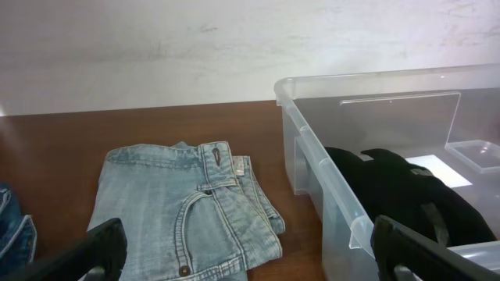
Q: From the viewpoint of someone looking back toward the camera, is the container located at (420, 113) on their right or left?
A: left
Q: Would the horizontal pixel coordinate of the centre be smaller than that of the container located at (420, 113)?
A: yes
Q: Between saying the blue garment located at (18, 231) is on the photo's right and saying it is on the photo's left, which is the mistake, the second or the first?
A: the first
